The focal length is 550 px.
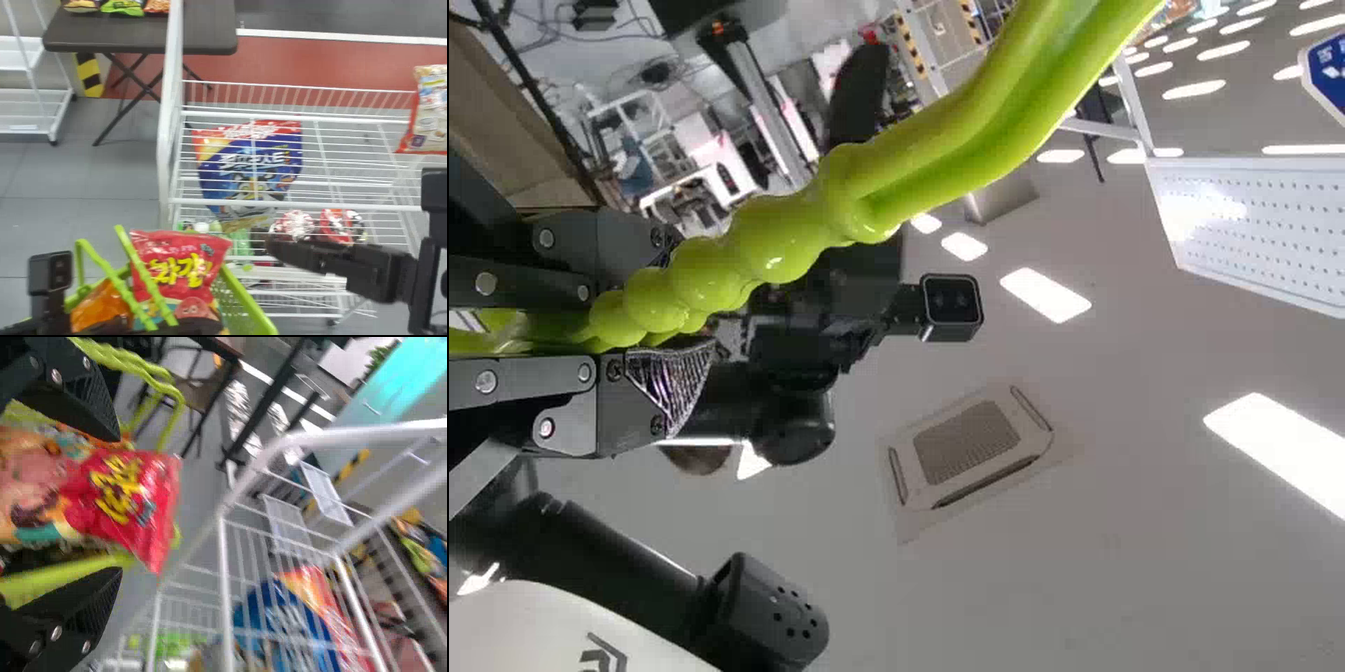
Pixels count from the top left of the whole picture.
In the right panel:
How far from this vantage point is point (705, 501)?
348.5 cm

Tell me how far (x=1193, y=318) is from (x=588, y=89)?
160.93 inches

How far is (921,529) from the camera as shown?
99.68 inches

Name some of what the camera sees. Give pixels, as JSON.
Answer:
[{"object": "blue-and-white sign", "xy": [1328, 72]}]

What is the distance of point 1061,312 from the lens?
11.925 ft

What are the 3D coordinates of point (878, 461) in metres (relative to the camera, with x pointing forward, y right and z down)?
(3.106, -0.094, 0.738)

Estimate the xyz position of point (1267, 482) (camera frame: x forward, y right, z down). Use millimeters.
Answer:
(1984, 1353, 553)

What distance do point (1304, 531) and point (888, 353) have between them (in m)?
2.808

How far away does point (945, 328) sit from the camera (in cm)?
41.4

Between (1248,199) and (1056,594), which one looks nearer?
(1248,199)

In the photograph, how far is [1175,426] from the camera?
2398 millimetres

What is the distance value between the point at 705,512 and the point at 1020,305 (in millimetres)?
2507

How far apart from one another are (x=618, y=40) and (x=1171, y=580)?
12.468ft

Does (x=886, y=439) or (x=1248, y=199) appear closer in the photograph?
(x=1248, y=199)

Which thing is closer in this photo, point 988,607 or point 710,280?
point 710,280

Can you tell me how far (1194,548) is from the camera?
1.889 metres

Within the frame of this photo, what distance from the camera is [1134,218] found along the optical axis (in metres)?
4.316

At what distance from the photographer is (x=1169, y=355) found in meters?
2.815
